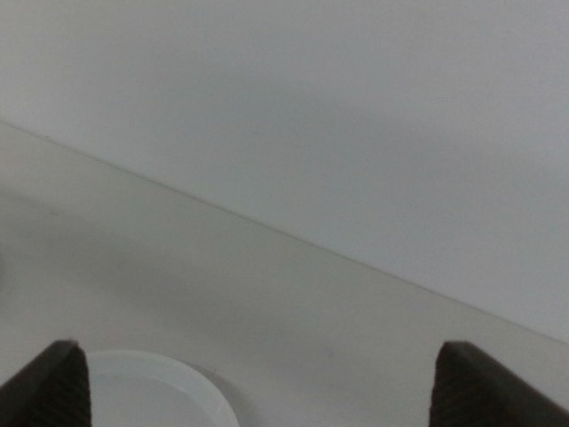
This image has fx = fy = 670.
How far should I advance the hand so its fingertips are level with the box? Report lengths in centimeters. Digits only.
Not in frame

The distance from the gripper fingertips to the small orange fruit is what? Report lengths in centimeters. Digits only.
Small orange fruit not visible

